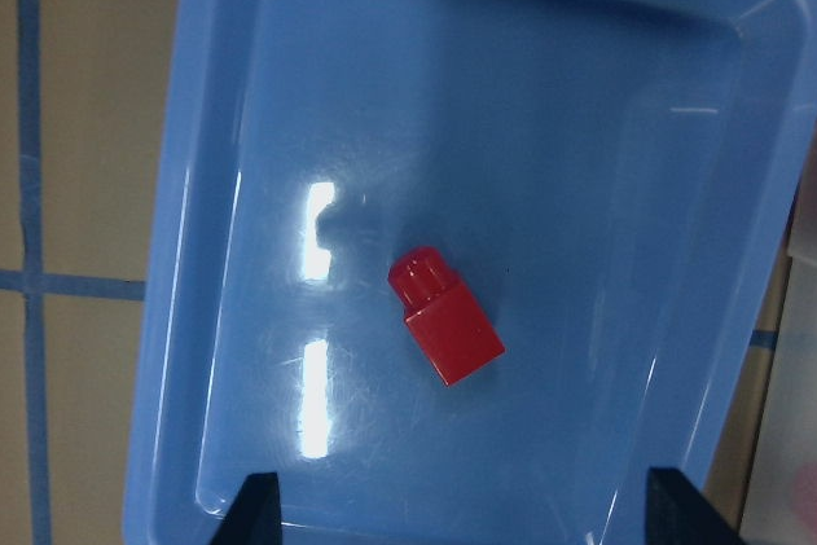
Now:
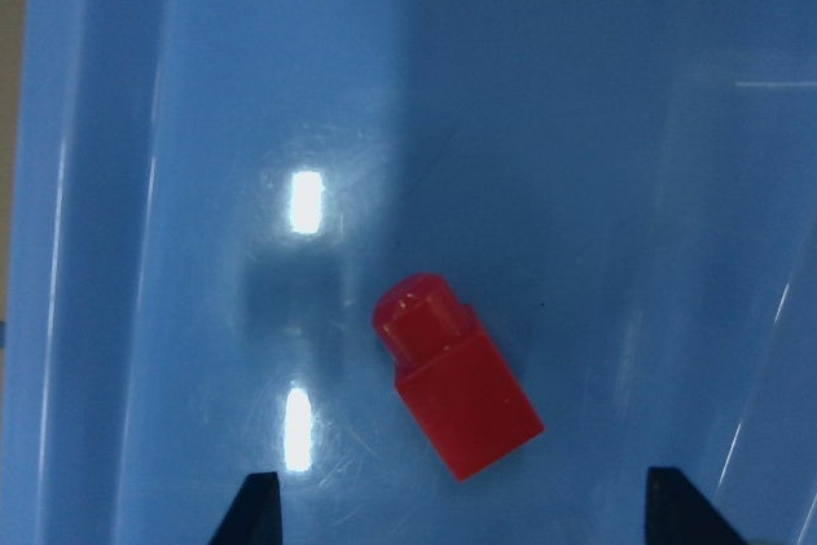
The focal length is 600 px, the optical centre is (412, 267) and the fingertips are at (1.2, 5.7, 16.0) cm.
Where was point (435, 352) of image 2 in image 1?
[430, 299]
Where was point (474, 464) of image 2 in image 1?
[458, 373]
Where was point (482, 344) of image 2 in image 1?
[462, 293]
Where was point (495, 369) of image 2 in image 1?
[471, 309]
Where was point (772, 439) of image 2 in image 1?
[676, 367]
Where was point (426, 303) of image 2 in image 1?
[424, 265]
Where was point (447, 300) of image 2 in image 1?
[438, 264]
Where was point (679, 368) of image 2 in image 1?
[608, 317]
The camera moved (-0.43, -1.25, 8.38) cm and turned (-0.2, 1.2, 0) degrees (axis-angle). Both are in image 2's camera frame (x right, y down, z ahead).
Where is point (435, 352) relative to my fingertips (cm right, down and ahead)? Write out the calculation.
Same point in image 1: (430, 299)
Lens distortion: small
With the camera's turn undone = (430, 299) rotated by (0.2, -1.2, 0) degrees = (417, 297)
Parallax in y = 297 - 352 = -55 px
Pixels from centre = 297 - 267 = 30 px
Depth = (focal length · move down - pixels from centre · move ahead) / parallax = (600 · (-1.25) - 30 · 8.38) / (-55) = (-750 - 251.4) / (-55) = -1001.4 / (-55) = 18.2 cm
Right of the camera = (x - centre x) · depth / focal length = (435 - 412) · 18.2 / 600 = 0.7 cm
Down from the camera = (y - centre y) · depth / focal length = (352 - 267) · 18.2 / 600 = 2.6 cm
Offset = (right, down, depth) - fingertips = (0.7, 2.6, 18.2) - (1.2, 5.7, 16.0) = (-0.5, -3.1, 2.2) cm
Would the fingertips close on that exact spot? no
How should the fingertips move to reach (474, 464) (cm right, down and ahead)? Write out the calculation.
Same point in image 1: (458, 373)
Lens distortion: small
With the camera's turn undone = (458, 373) rotated by (0.2, -1.2, 0) degrees = (445, 371)
Parallax in y = 371 - 464 = -93 px
Pixels from centre = 371 - 267 = 104 px
Depth = (focal length · move down - pixels from centre · move ahead) / parallax = (600 · (-1.25) - 104 · 8.38) / (-93) = (-750 - 871.52) / (-93) = -1621.52 / (-93) = 17.4 cm
Right of the camera = (x - centre x) · depth / focal length = (474 - 412) · 17.4 / 600 = 1.8 cm
Down from the camera = (y - centre y) · depth / focal length = (464 - 267) · 17.4 / 600 = 5.7 cm
Offset = (right, down, depth) - fingertips = (1.8, 5.7, 17.4) - (1.2, 5.7, 16.0) = (0.6, 0.0, 1.4) cm
Would the fingertips close on that exact spot? maybe
